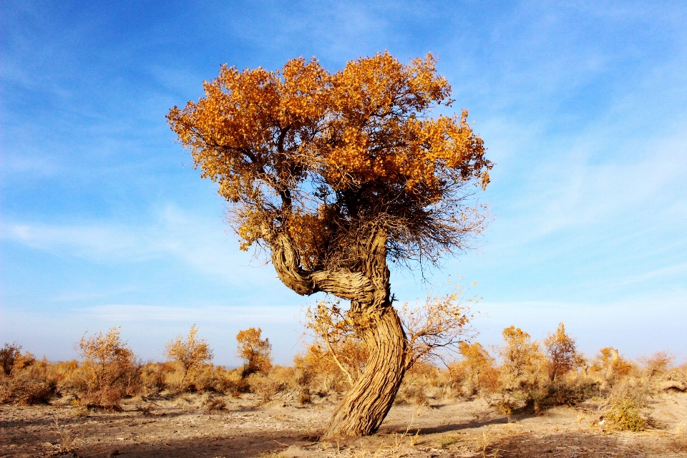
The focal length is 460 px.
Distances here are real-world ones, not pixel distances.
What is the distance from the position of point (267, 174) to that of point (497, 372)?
58.6ft

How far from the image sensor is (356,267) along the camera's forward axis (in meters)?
10.9

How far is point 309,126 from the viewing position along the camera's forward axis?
10.6 meters

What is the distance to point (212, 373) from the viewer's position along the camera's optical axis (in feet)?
78.7

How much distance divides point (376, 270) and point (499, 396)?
13.5 meters

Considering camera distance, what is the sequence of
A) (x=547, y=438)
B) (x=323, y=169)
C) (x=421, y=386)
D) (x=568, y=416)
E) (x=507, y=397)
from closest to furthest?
1. (x=547, y=438)
2. (x=323, y=169)
3. (x=568, y=416)
4. (x=507, y=397)
5. (x=421, y=386)

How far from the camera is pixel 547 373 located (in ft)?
76.6

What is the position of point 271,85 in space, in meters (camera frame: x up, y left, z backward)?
(3.19, 1.60, -10.16)

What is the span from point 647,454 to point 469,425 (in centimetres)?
642

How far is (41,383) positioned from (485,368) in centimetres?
2035

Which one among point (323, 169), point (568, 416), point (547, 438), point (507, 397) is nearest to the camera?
point (547, 438)

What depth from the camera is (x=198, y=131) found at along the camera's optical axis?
10.4m

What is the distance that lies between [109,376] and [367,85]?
16232mm

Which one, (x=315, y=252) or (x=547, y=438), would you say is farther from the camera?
(x=315, y=252)

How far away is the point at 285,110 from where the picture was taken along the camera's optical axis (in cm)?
1013

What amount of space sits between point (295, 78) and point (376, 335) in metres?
6.00

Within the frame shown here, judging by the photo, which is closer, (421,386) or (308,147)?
(308,147)

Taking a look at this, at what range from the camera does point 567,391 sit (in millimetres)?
16156

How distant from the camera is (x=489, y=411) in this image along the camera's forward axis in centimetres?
1686

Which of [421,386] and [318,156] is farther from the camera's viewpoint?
[421,386]

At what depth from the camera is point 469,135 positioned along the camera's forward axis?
9570mm

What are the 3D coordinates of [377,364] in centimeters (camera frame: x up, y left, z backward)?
(-293, -74, -989)

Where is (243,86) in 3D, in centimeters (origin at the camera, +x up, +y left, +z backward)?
(308, 216, -990)
